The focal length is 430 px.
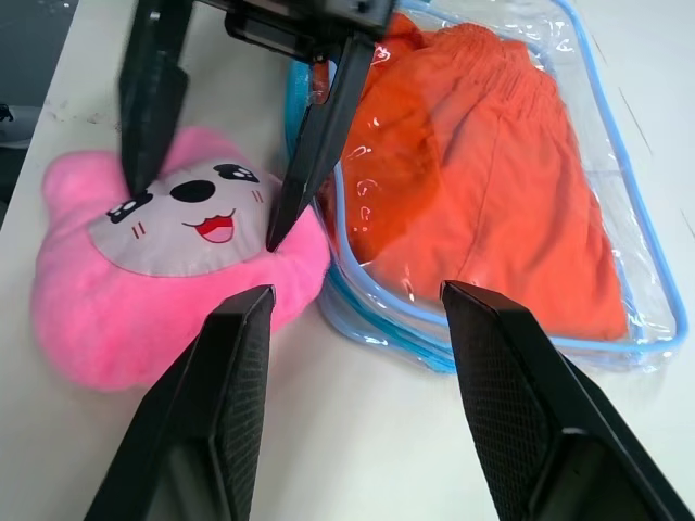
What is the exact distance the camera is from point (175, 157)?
0.529 feet

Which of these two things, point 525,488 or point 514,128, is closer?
point 525,488

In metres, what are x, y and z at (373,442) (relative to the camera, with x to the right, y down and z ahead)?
(0.012, 0.072, 0.166)

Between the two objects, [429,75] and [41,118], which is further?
[429,75]

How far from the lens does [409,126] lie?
0.707 ft

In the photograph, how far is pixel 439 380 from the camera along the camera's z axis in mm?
183

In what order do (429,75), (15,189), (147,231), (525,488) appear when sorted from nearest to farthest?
1. (525,488)
2. (147,231)
3. (15,189)
4. (429,75)

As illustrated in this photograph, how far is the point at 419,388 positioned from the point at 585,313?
0.092 m

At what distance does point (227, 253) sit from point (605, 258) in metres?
0.187

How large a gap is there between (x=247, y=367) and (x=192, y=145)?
12.2cm

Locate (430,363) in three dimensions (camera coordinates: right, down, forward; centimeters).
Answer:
(3.8, 4.5, 18.4)

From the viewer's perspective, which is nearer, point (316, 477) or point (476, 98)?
point (316, 477)

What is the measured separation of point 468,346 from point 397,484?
99 mm

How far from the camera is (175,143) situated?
165mm

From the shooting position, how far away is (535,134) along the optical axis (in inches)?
9.65

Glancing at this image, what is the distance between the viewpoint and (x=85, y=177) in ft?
0.478

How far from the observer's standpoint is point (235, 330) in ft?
0.241

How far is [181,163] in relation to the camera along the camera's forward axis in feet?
0.522

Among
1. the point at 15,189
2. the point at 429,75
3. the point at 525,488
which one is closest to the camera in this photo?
the point at 525,488

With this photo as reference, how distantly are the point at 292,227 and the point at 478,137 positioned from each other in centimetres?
13.3

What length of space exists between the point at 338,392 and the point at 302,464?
0.097 ft

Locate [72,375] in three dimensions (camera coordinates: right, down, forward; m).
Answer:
(-0.079, 0.034, 0.125)

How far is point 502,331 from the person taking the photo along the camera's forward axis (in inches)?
2.86
